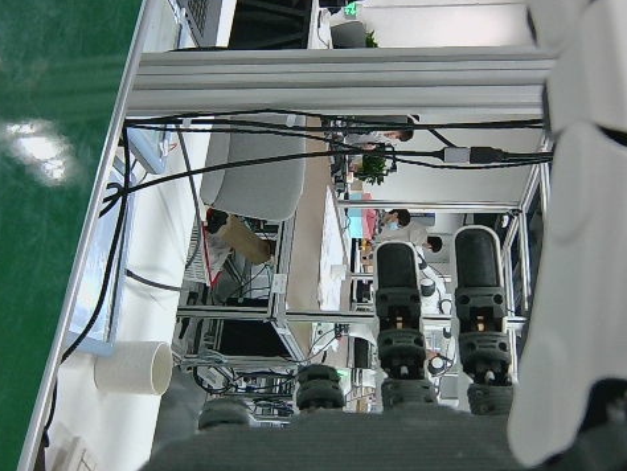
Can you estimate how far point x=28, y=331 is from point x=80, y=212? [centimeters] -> 8 centimeters
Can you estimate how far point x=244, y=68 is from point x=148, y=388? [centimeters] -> 55 centimeters
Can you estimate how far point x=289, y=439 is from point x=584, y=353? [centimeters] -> 5 centimeters
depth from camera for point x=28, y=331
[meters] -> 0.32 meters
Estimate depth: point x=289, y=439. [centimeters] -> 10 centimeters
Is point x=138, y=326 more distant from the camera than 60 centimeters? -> Yes
